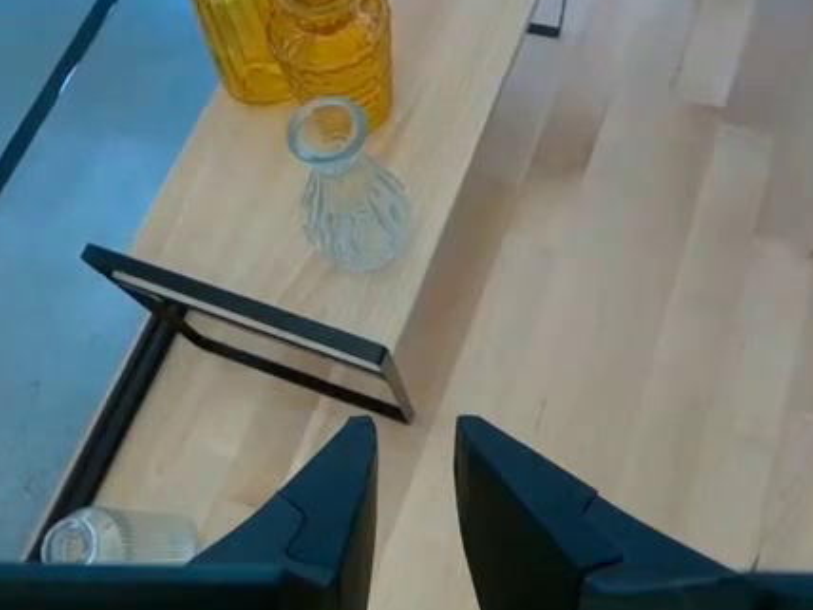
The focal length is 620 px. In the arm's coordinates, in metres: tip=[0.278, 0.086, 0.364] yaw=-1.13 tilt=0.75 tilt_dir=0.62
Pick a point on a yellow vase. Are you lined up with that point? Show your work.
Yellow vase: at (263, 82)
Going straight down, the gripper lands at: (453, 546)
Error right in the picture ≈ -0.104 m
Error up in the picture ≈ 0.280 m
Picture right, in the arm's axes = (cos(yaw), sin(yaw)) = (cos(-1.13), sin(-1.13)) = (0.427, -0.904)
Picture up, in the arm's axes = (-sin(yaw), cos(yaw)) = (0.904, 0.427)
Move = error right × picture right + error up × picture up = -0.104 × (0.427, -0.904) + 0.280 × (0.904, 0.427) = (0.209, 0.214) m
Goal = tip + move = (0.278, 0.086) + (0.209, 0.214) = (0.487, 0.300) m
Distance to move = √(0.209² + 0.214²) = 0.299 m
Lined up (within 0.02 m)? 0.299 ≥ 0.02, so no
